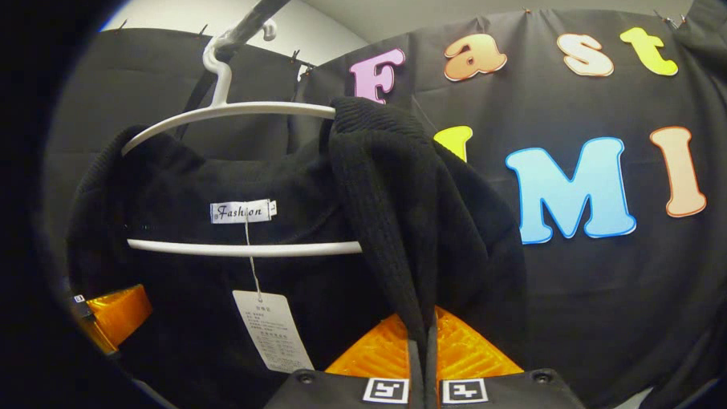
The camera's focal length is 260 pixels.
is the surface at (388,349) nearer to camera compared to the surface at (554,176) Yes
Between the surface at (449,217) and the surface at (237,195), which is further from where the shot was taken? The surface at (237,195)
camera to the surface at (433,20) distance pls 185.4 centimeters
